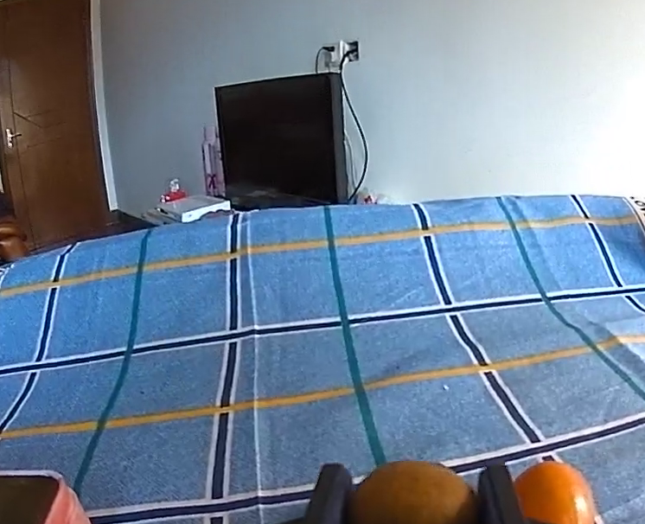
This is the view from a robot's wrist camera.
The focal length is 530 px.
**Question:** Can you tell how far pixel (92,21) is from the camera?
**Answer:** 148.7 inches.

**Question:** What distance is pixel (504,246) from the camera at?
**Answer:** 16.4 inches.

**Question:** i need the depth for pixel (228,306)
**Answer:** 14.9 inches.

